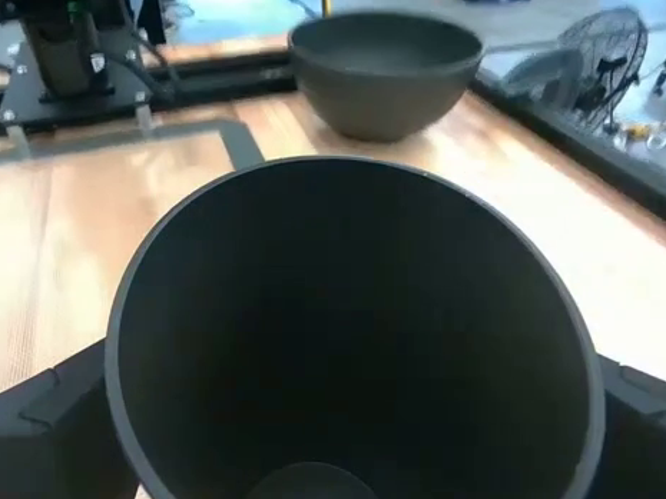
Range to the dark bowl near 383,62? Answer in cm.
42.1 cm

Determine whether the dark bowl near 383,62 is positioned to the right of the gripper in the frame.
Yes

Please tell me how far I should go up or down in the end effector's frame to center on the dark bowl near 383,62. Answer in cm.
Up: 6.7 cm

